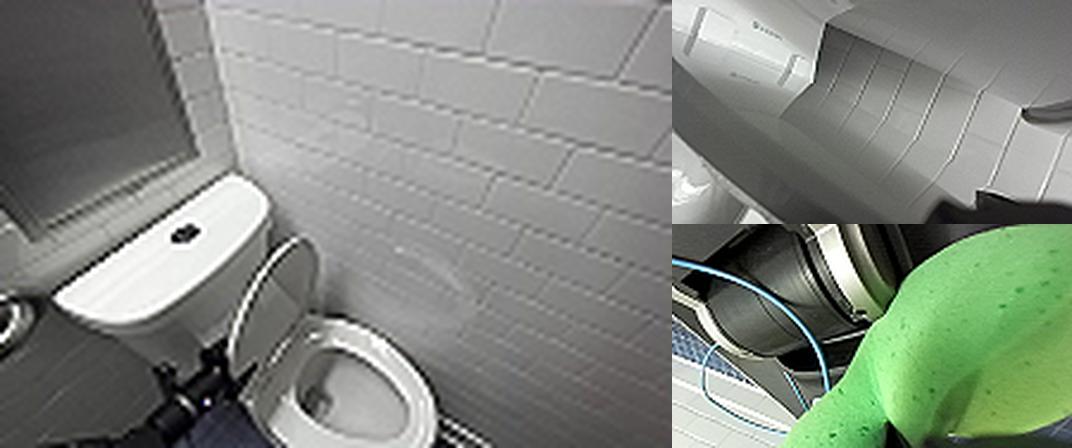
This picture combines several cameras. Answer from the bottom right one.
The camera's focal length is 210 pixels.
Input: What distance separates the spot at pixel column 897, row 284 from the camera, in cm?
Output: 16.8 cm
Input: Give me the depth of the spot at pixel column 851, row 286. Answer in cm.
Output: 13.7 cm
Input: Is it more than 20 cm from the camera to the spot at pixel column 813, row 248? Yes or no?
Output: No
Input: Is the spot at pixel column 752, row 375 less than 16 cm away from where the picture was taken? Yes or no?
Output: No
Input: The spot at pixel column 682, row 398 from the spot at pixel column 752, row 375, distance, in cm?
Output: 76.5 cm
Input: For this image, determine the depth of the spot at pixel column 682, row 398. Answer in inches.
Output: 33.1 in
